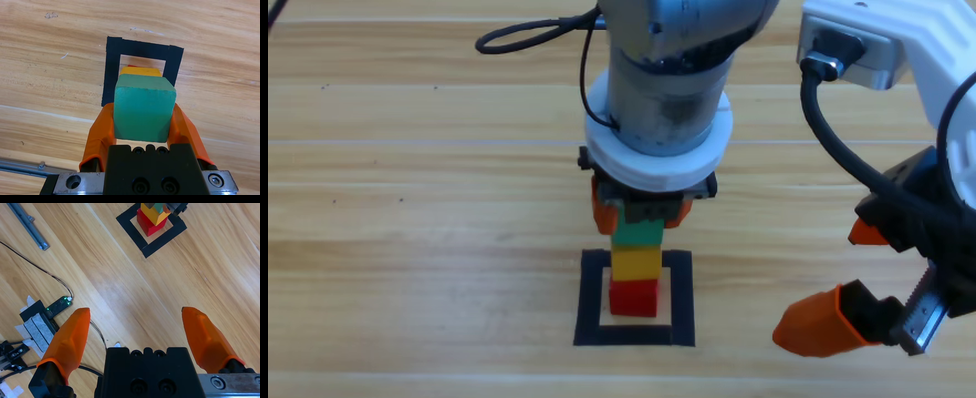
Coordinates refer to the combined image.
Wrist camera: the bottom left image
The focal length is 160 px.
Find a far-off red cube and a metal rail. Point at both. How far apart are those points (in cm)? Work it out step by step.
Far-off red cube: pixel (148, 225), depth ≈ 28.0 cm
Metal rail: pixel (28, 225), depth ≈ 31.0 cm
Difference across the image ≈ 23.3 cm
Depth difference = 31.0 - 28.0 = 3.0 cm
Total distance = sqrt(difference across the image^2 + depth difference^2) = sqrt(23.3^2 + 3.0^2) = 23.5 cm
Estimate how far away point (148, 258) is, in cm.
32.3
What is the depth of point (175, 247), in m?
0.320
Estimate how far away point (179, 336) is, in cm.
33.2
